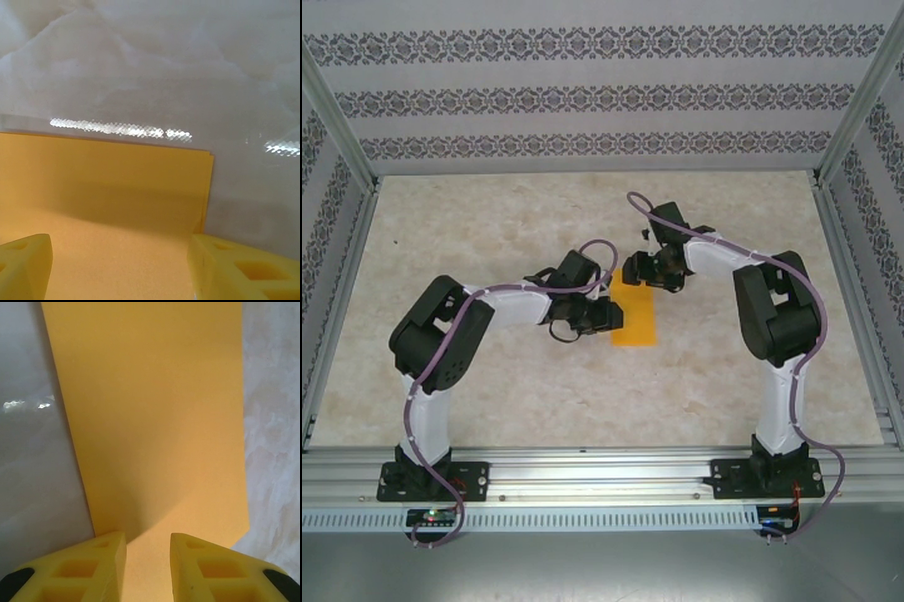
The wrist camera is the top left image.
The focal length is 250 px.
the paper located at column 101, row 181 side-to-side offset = left 0.8 centimetres
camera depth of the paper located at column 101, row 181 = 10.4 centimetres
